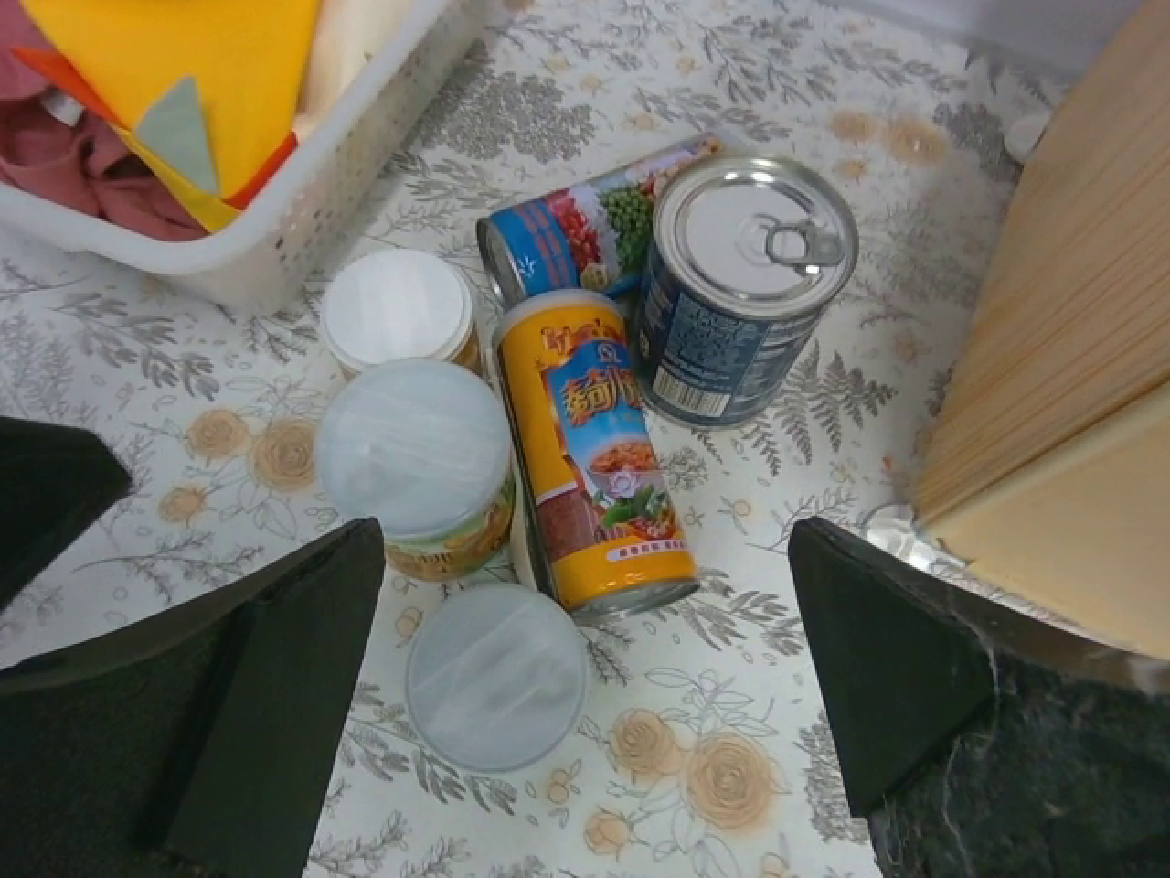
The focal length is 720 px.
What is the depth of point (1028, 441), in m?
0.260
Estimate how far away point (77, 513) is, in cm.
11.6
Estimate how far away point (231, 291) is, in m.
0.342
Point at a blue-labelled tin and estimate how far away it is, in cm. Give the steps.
Pixel: (754, 247)
Edge pixels: (653, 238), (807, 337)
Size in the image = √((807 − 653)² + (337 − 238)²) = 183 px
True size ≈ 7.6 cm
Depth = focal length × true size ÷ size in the image = 720 × 7.6 ÷ 183 = 29.9 cm
